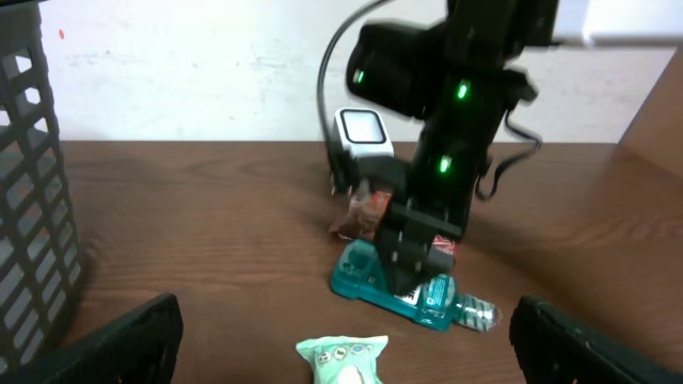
**So how far away from us is the surface at (561, 72) in this picture? Round it. Spell it out.**
seventy-nine centimetres

**Is distance camera to the surface at (668, 319) smaller than 70 centimetres?**
yes

**Of the surface at (556, 68) and the surface at (371, 205), which sits deeper in the scene?**
the surface at (556, 68)

